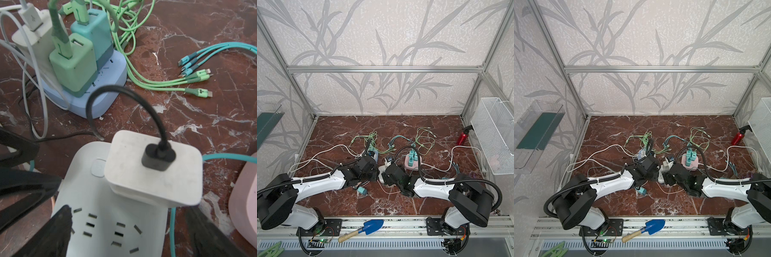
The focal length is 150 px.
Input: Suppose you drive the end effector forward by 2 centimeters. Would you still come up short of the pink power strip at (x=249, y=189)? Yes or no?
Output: Yes.
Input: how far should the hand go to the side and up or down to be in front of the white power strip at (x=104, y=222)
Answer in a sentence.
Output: You point straight at the white power strip at (x=104, y=222) after moving 1.7 centimeters to the left and 3.4 centimeters down.
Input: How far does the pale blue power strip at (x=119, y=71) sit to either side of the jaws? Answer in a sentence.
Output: To line the gripper up with the pale blue power strip at (x=119, y=71), it needs to move 0.8 centimeters to the left.
